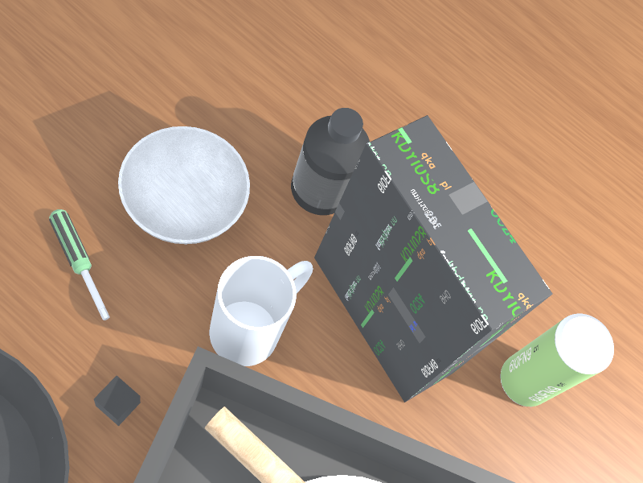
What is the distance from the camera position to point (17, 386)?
2.391 feet

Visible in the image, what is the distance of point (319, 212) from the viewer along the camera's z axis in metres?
0.866

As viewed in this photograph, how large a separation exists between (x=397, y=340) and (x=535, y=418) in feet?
0.582

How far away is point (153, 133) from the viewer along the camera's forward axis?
83.7 cm

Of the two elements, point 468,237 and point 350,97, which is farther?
point 350,97

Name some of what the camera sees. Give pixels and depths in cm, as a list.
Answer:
- bowl (184,184): 85.4 cm
- mug (254,305): 81.7 cm

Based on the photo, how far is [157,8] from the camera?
3.069ft

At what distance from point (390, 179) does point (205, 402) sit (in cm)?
28.3

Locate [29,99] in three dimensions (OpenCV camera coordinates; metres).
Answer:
(-0.295, -0.143, 0.865)

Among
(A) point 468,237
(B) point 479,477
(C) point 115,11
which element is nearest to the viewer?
(A) point 468,237

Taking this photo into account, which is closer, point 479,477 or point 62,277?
point 479,477

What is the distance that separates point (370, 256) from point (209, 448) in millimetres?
223

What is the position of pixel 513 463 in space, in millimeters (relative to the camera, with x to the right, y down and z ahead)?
(182, 209, 806)

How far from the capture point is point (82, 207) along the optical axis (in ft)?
2.721

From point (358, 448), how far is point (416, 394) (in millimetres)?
82

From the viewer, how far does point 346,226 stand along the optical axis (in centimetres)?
74.5

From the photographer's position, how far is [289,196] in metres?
0.874

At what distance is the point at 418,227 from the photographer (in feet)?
2.065
